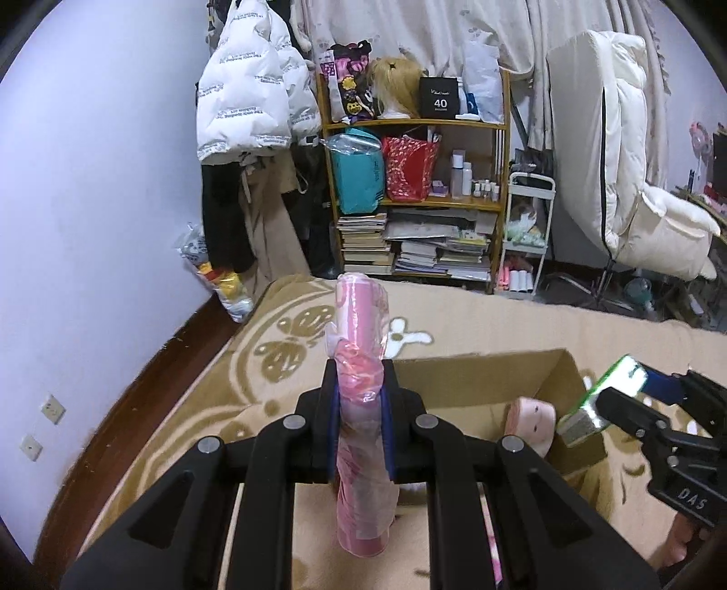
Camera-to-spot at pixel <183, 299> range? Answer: 1.074 meters
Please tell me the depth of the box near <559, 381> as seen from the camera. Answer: 0.260 meters
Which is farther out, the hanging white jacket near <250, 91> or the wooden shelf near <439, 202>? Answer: The wooden shelf
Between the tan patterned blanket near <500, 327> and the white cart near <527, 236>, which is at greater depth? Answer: The white cart
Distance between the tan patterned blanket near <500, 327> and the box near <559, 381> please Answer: 0.201 meters
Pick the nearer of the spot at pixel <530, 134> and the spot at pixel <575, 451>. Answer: The spot at pixel <575, 451>
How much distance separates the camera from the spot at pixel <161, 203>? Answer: 0.870 meters
